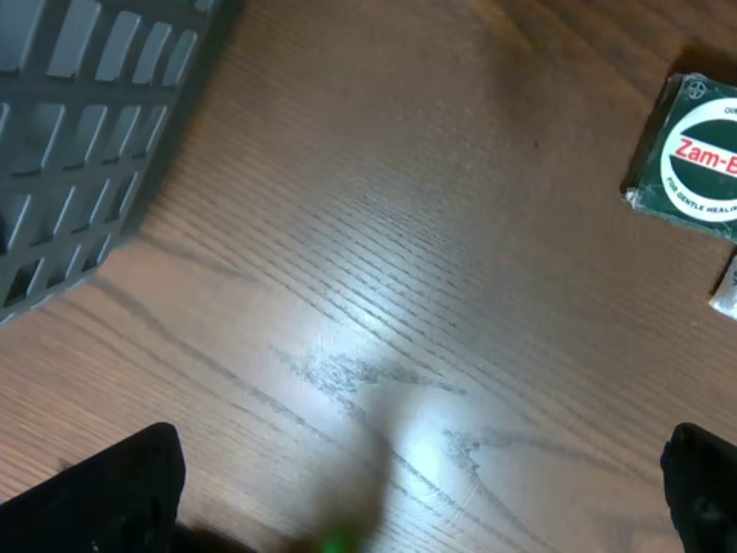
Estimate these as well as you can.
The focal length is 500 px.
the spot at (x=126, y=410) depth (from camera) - 36.0 centimetres
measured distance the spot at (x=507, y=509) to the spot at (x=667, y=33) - 28.7 centimetres
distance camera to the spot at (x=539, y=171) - 25.7 centimetres
